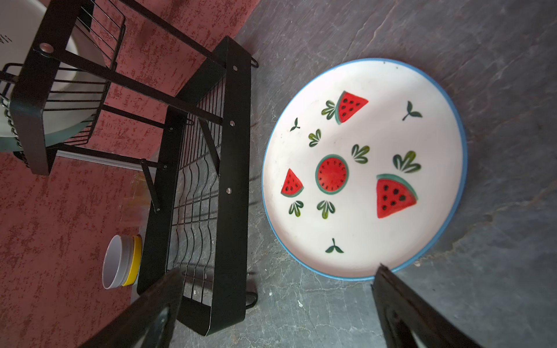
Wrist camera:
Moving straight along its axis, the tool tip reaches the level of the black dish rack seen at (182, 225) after 27.2 centimeters.
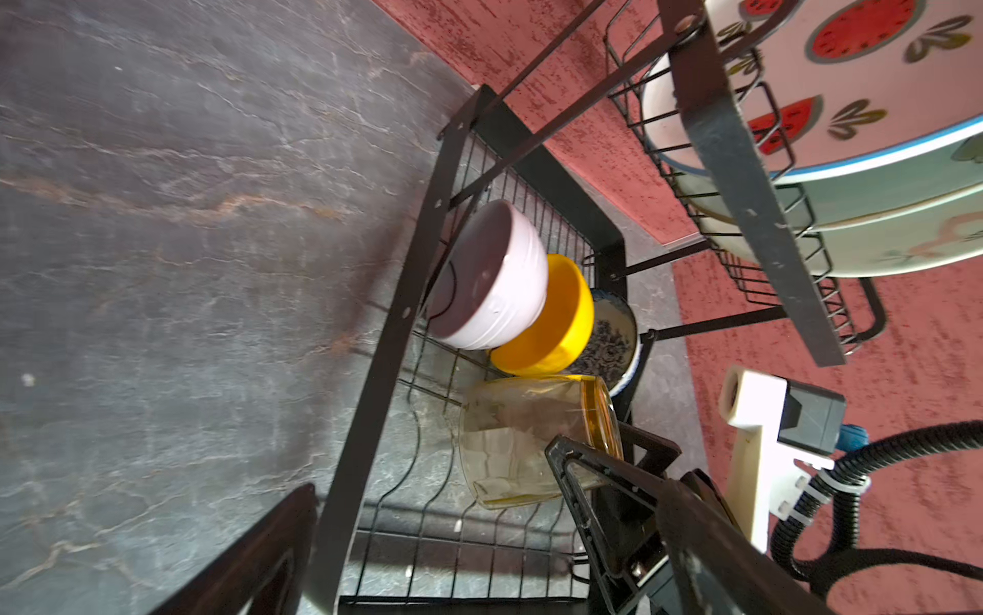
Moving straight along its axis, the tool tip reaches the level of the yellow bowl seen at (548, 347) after 17.2 centimeters.
